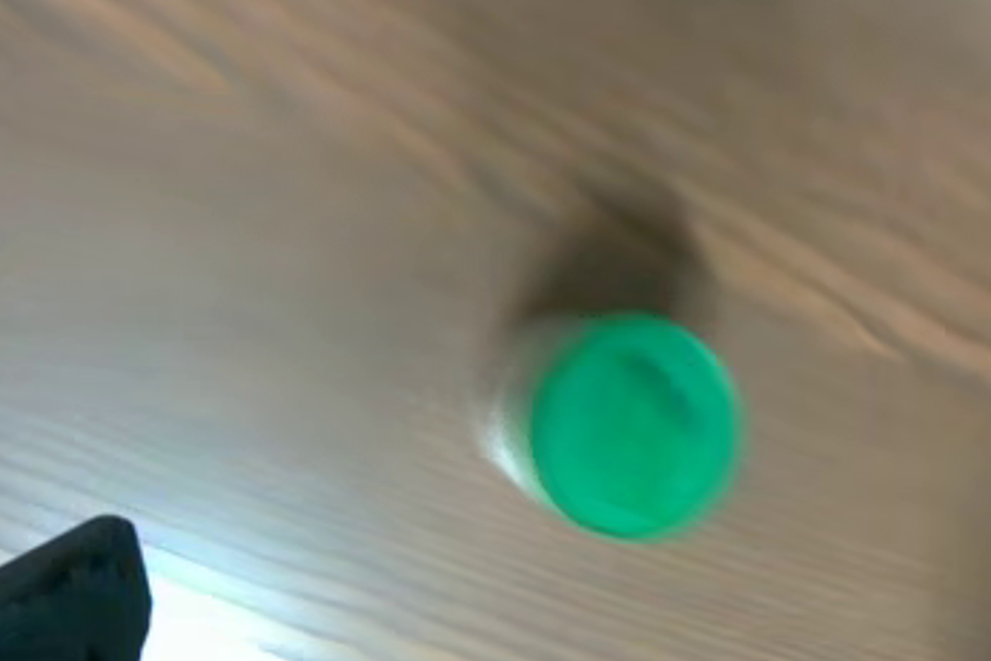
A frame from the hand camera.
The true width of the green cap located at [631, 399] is 2.6 inches.
